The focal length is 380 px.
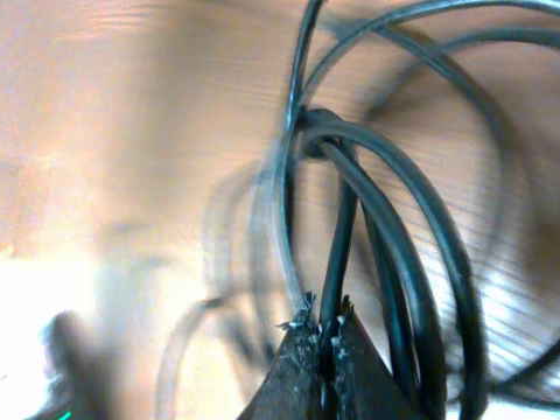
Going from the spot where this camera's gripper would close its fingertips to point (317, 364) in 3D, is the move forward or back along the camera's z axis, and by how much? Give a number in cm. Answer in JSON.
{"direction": "back", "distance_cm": 2.3}

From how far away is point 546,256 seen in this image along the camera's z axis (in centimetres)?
11.1

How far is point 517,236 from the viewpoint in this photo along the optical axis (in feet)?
0.389

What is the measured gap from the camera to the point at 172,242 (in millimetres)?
315

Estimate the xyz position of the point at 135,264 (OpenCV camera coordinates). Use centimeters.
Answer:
(-13.5, 5.1, 37.0)

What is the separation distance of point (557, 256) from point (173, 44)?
340 millimetres

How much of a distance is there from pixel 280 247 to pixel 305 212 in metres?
0.026

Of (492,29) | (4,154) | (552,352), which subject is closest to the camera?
(552,352)

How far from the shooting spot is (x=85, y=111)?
0.563 metres

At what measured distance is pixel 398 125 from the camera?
158mm

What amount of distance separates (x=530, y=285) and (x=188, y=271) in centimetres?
23.1

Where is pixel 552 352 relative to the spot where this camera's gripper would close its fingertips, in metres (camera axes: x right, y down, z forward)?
(0.075, 0.010, 0.014)

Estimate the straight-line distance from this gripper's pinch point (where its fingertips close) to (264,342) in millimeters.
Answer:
128

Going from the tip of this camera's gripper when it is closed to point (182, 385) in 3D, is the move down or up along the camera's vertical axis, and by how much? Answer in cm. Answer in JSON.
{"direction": "down", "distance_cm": 9.4}

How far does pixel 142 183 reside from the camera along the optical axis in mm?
374

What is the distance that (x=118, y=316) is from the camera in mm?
397

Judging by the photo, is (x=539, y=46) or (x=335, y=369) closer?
(x=335, y=369)

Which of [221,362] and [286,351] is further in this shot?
[221,362]

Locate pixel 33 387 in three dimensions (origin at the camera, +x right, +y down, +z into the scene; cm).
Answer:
(-28.9, 20.9, 47.0)

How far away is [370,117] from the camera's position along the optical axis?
0.556ft

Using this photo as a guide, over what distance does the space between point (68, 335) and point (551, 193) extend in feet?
1.885

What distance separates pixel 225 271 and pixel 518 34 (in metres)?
0.201

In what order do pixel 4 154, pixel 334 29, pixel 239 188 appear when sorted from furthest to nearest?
1. pixel 4 154
2. pixel 239 188
3. pixel 334 29

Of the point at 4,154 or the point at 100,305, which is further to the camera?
the point at 4,154

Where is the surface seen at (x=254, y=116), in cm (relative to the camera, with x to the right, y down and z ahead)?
(-1.5, -5.9, 24.0)

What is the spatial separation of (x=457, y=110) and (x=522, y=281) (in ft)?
0.216

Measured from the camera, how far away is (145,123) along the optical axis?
1.261 feet
